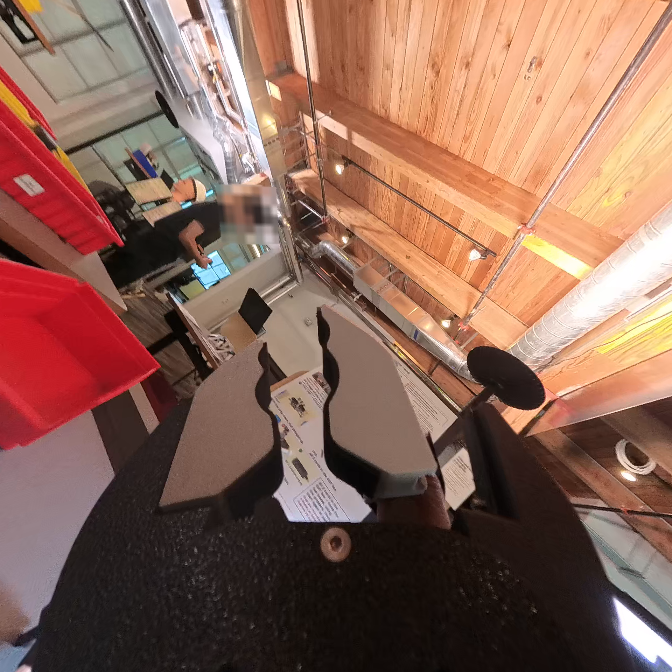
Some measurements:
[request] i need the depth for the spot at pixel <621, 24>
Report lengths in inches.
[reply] 58.5
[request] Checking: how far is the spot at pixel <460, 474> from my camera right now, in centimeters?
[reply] 6.3
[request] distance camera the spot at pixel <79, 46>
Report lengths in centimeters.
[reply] 490.5
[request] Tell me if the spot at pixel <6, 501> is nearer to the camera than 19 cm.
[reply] No.
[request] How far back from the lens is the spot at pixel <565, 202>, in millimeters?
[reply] 2154
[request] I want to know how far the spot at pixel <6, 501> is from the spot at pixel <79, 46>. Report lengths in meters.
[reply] 8.087
